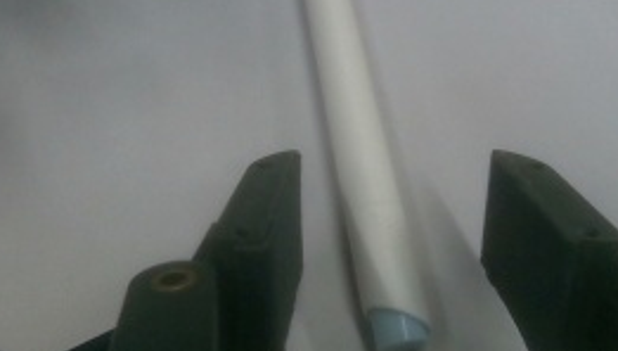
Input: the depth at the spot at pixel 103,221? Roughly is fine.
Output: I'd estimate 12 cm.
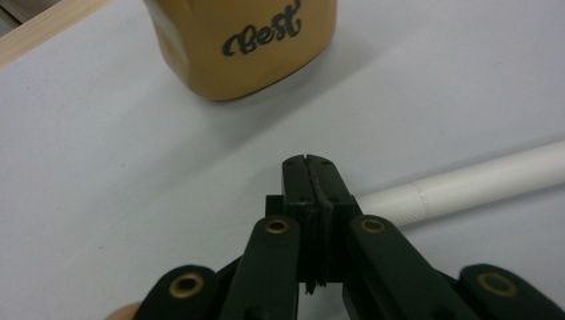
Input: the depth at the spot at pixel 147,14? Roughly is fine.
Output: I'd estimate 19 cm.
